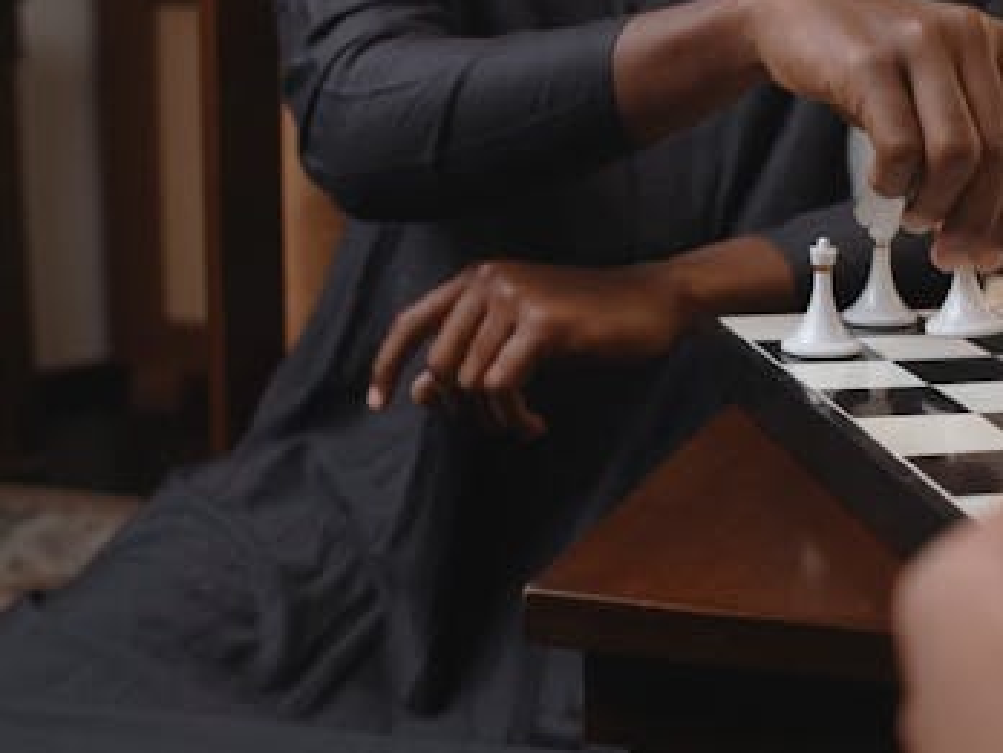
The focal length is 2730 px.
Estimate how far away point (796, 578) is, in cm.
86.0
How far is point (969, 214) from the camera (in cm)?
99.6
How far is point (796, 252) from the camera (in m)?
1.230
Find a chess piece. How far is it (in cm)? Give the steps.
Pixel: (883, 235)
Opposite edges: (860, 131), (886, 327)
Size in pixels = √((886 − 860)² + (327 − 131)²) = 198 px
Actual size ≈ 8.3 cm
Depth = focal length × actual size ÷ size in pixels = 2730 × 8.3 ÷ 198 = 114.4 cm
